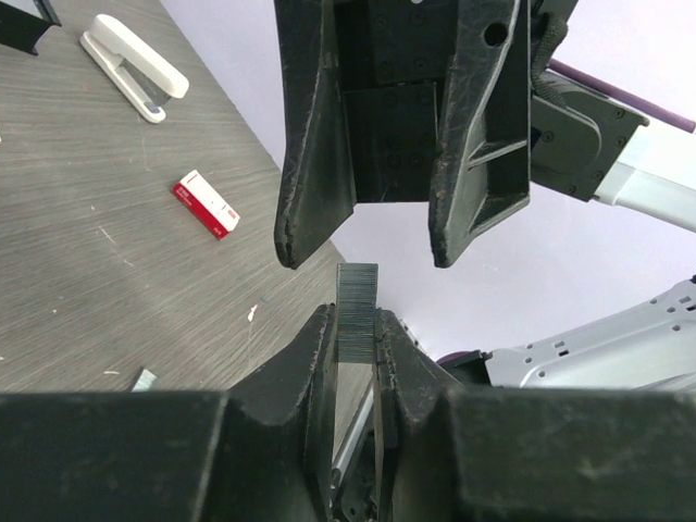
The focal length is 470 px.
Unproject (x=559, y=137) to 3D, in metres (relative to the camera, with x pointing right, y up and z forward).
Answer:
(0.115, 0.067, 0.251)

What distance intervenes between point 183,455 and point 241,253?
479 millimetres

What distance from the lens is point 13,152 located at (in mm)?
331

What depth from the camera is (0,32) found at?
1.217ft

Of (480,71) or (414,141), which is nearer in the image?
(480,71)

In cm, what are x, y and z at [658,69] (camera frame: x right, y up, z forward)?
(38.3, 23.7, 56.4)

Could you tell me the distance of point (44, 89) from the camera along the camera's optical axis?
1.290 feet

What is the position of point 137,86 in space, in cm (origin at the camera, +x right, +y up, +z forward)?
(-21.5, 17.9, 48.5)

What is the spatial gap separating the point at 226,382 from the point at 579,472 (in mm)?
372

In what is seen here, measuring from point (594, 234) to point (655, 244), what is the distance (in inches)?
3.21

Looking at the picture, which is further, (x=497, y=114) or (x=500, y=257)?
(x=500, y=257)

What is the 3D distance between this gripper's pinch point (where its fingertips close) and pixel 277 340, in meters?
0.328

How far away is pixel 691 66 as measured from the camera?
554 mm

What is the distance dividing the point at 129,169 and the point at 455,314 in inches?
19.85

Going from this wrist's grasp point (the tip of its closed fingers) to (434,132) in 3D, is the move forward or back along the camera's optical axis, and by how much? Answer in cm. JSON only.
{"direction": "forward", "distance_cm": 4.4}

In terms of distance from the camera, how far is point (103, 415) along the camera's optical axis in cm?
3.3

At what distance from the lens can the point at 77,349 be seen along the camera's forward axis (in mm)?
288

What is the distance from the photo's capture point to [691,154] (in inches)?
10.93

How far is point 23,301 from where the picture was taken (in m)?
0.277

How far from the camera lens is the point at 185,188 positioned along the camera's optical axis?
0.456 metres

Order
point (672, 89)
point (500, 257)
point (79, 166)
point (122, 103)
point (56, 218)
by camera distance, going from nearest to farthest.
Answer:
point (56, 218), point (79, 166), point (122, 103), point (672, 89), point (500, 257)

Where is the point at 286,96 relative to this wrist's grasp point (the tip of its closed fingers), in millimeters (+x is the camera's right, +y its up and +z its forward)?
(-24, 80, 25)

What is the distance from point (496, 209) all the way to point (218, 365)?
0.276 meters

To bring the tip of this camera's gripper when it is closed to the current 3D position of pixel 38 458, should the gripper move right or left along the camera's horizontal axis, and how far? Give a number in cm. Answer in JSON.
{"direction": "left", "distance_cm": 2.2}

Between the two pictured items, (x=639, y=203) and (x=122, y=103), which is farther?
(x=122, y=103)

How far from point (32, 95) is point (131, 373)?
24.2 cm

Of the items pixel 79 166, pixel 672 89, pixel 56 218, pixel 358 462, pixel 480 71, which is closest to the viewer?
pixel 480 71
